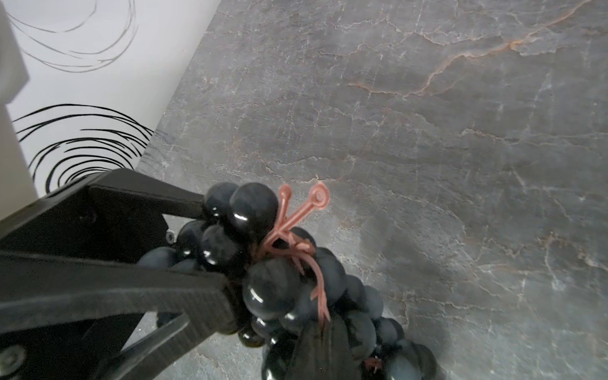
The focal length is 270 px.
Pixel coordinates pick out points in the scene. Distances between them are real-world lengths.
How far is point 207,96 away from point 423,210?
38.3cm

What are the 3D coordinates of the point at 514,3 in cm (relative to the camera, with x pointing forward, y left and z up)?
(18.7, -15.6, 12.8)

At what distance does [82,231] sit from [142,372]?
0.07 meters

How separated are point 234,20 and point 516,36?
0.43 metres

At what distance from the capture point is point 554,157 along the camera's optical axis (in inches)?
6.01

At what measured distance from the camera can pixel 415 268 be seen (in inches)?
7.36

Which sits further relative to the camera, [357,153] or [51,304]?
[357,153]

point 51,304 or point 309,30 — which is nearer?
point 51,304

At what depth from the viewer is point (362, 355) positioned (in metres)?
0.10

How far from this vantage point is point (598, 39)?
0.15 m

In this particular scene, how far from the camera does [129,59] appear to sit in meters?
0.53

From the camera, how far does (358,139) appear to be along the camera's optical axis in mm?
244

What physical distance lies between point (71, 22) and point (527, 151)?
0.65m

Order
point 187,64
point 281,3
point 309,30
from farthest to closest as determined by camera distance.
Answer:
1. point 187,64
2. point 281,3
3. point 309,30

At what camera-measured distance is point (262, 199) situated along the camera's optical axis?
0.10 m

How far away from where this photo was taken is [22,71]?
105 mm

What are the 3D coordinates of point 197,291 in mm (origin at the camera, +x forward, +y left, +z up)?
(86, 32, -29)

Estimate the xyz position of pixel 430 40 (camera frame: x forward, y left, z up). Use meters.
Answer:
(0.223, -0.109, 0.120)

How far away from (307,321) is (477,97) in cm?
18.9

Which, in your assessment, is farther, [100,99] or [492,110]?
[100,99]

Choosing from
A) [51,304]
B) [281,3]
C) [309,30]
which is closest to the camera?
[51,304]

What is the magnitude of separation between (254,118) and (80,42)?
378mm

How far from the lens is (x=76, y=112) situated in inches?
20.50
